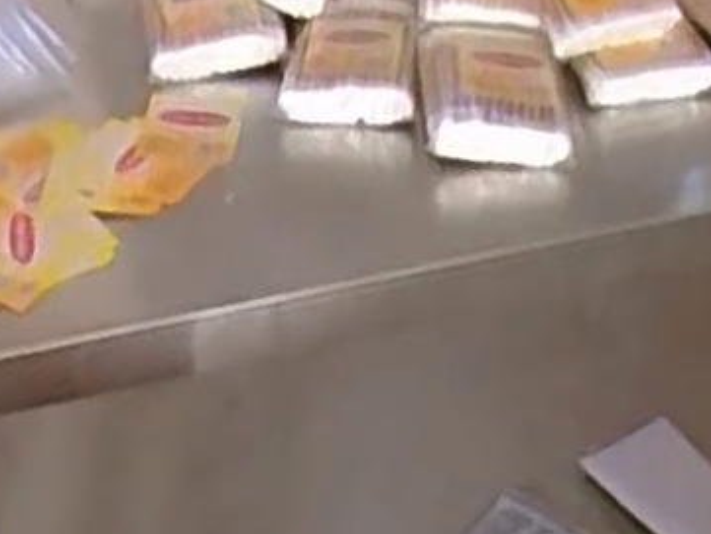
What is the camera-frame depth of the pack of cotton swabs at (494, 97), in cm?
61.1
